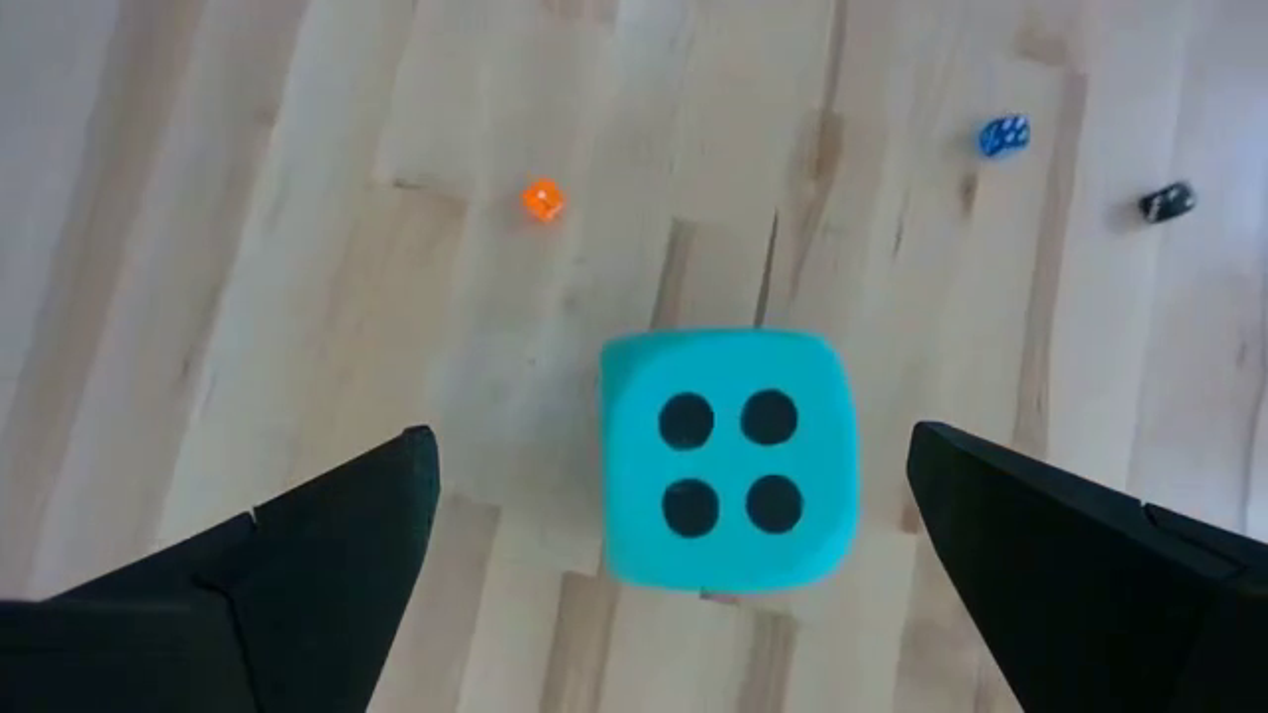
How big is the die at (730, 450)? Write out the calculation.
Actual size ≈ 7.9 cm
Edge pixels: (726, 329), (735, 592)
Size in pixels = √((735 − 726)² + (592 − 329)²) = 263 px
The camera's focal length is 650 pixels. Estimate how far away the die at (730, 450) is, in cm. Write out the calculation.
Depth = focal length × actual size ÷ size in pixels = 650 × 7.9 ÷ 263 = 19.5 cm
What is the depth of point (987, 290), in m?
0.284
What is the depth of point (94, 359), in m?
0.263
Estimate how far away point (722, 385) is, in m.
0.195
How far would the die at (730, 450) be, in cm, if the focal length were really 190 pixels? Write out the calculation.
Depth = focal length × actual size ÷ size in pixels = 190 × 7.9 ÷ 263 = 5.7 cm
